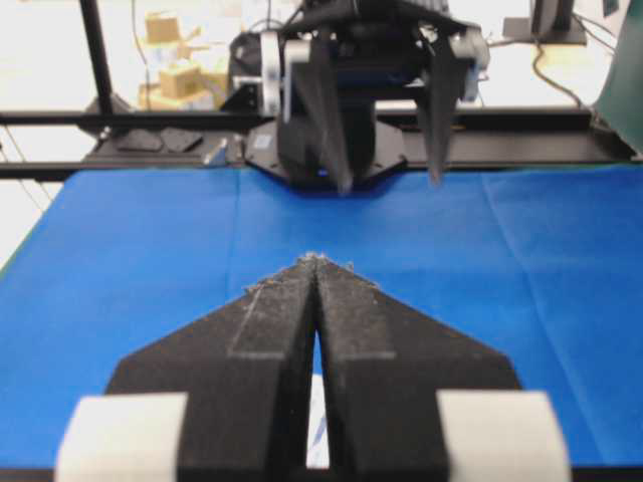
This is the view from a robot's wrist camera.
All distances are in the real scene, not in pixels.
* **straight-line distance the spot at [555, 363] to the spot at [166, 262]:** 372 mm.
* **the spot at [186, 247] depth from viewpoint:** 672 mm.
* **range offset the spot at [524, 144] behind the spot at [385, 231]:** 184 mm.
